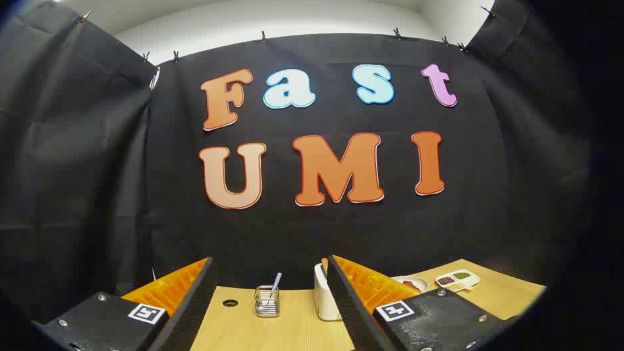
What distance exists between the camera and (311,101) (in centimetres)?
86.5

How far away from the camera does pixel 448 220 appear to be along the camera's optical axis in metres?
0.816

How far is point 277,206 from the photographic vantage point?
0.800 m

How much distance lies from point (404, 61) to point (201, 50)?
44.47 inches

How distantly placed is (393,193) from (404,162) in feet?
0.498

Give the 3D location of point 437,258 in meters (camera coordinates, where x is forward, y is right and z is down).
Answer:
(0.791, 0.574, 0.417)

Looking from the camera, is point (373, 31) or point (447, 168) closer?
point (447, 168)

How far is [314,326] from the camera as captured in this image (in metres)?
0.475

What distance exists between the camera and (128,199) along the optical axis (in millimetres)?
683

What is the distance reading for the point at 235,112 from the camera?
85.5 cm

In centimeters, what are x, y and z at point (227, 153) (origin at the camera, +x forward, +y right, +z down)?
(82.6, -33.5, -10.3)

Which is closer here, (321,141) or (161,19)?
(321,141)

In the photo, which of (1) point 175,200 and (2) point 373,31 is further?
(2) point 373,31

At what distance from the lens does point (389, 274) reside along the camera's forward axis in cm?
77.5

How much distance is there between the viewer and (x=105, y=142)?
602mm

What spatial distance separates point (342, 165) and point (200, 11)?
5.371 feet

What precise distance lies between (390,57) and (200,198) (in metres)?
1.183

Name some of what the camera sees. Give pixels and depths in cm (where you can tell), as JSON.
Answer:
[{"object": "small clear glass", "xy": [267, 300]}, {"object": "round dish", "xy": [415, 281], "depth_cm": 64.6}, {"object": "white tub", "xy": [325, 303], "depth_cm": 48.7}, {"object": "small two-part dish", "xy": [457, 279]}]
